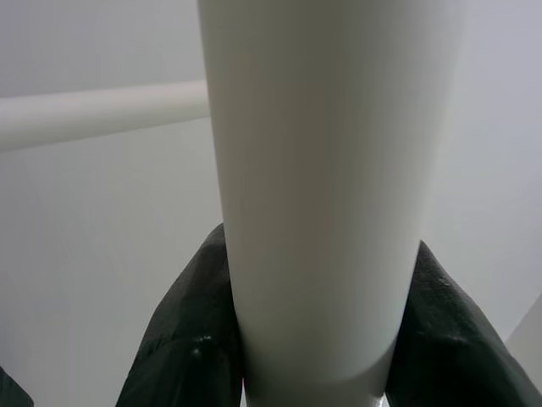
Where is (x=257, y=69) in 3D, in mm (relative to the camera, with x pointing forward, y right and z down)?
(50, -2, -19)

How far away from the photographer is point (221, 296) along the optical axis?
61mm

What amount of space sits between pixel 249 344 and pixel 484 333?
1.58 inches

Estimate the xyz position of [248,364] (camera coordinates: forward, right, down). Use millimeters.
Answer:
(66, -5, 31)

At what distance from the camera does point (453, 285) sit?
0.063 metres

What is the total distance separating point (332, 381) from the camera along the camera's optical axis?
0.203ft

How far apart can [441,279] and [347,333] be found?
21 mm

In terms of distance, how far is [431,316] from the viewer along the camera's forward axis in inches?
2.24

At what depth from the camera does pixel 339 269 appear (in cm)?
5.3

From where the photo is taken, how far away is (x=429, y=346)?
55 millimetres

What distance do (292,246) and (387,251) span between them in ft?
0.049

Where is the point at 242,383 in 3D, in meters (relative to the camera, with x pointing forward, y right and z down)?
(0.069, -0.006, 0.036)

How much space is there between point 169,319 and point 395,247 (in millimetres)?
39

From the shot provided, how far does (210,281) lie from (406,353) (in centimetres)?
3.6

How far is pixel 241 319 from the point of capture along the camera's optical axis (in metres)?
0.063

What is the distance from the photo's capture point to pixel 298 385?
6.3cm

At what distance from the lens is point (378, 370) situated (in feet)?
0.208

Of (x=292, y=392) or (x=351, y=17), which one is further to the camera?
(x=292, y=392)

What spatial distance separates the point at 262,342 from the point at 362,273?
2.2cm
